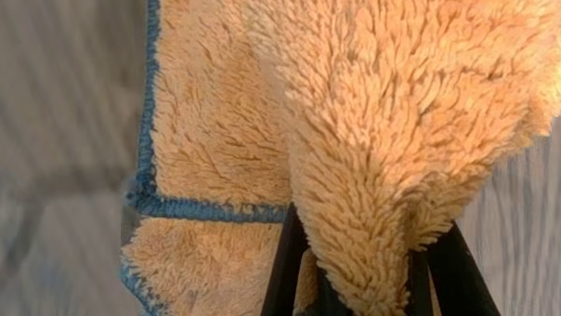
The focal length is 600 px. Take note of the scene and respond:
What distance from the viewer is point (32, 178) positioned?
197 millimetres

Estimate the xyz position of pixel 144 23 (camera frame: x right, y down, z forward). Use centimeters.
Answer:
(-3.8, -3.7, 17.3)

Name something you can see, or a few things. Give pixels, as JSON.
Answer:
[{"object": "cloth", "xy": [370, 65]}]

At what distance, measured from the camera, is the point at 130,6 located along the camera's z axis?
171mm

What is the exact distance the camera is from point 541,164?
0.707 ft

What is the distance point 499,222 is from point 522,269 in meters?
0.031

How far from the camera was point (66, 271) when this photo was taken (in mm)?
219

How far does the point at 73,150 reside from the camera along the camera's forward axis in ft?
0.633

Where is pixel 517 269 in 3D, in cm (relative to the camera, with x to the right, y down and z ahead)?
(10.0, 4.7, 24.3)

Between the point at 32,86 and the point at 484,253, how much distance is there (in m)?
0.176

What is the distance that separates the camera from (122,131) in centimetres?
19.1

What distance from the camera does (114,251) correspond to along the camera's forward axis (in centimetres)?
21.6

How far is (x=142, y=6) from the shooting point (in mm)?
171
